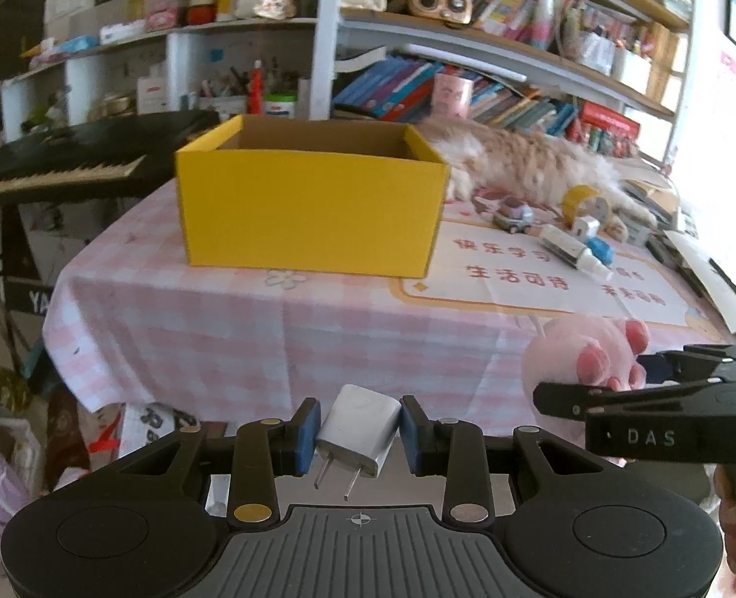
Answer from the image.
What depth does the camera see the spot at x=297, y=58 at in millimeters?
Approximately 872 mm.

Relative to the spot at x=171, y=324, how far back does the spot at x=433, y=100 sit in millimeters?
Around 404 mm, I think.

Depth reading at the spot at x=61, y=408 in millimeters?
I'd say 758 mm.

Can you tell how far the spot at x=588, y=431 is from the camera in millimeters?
Approximately 129 mm.

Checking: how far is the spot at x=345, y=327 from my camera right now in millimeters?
It's 324 mm away.

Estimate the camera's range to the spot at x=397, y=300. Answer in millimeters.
Roughly 329 mm from the viewpoint.

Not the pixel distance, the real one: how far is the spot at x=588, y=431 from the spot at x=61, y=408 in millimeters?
Around 1192 mm, point to point.

